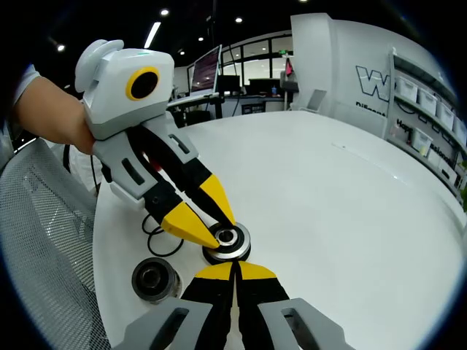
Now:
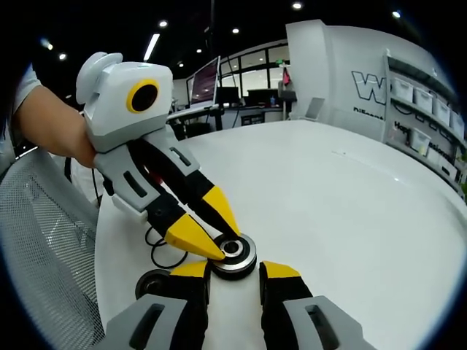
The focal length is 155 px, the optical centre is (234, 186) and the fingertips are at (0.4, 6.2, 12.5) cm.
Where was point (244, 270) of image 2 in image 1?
[238, 259]
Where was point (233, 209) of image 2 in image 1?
[230, 198]
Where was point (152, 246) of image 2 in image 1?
[149, 234]
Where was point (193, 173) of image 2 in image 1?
[192, 161]
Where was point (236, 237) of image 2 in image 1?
[231, 226]
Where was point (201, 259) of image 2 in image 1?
[197, 248]
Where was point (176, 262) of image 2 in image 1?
[172, 250]
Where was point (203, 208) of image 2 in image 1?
[199, 197]
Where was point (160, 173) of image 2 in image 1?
[159, 161]
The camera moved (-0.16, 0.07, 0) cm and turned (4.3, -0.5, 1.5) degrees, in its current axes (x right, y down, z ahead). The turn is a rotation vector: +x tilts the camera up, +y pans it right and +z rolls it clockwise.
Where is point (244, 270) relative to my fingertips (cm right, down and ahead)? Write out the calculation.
Match in image 1: (238, 259)
Lens distortion: too large to triangulate
Depth ≈ 11.3 cm
Right of the camera ≈ 0.8 cm
Down from the camera ≈ 6.8 cm
From the fingertips = (right, down, depth) − fingertips = (0.8, 6.8, 11.3) − (0.4, 6.2, 12.5) = (0.4, 0.6, -1.2) cm
Between the fingers? yes
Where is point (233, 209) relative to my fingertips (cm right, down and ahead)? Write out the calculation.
Match in image 1: (230, 198)
Lens distortion: small
Without the rotation = (230, 198) rotated by (-4.3, 0.5, -1.5) degrees = (232, 210)
Disparity in x = 232 − 233 = -1 px, too small to triangulate
Depth ≈ 19.9 cm
Right of the camera = (x − centre x) × depth ÷ focal length = (233 − 234) × 19.9 ÷ 155 = -0.1 cm
Down from the camera = (y − centre y) × depth ÷ focal length = (209 − 186) × 19.9 ÷ 155 = 3.0 cm
From the fingertips = (right, down, depth) − fingertips = (-0.1, 3.0, 19.9) − (0.4, 6.2, 12.5) = (-0.5, -3.2, 7.4) cm
Between the fingers? no
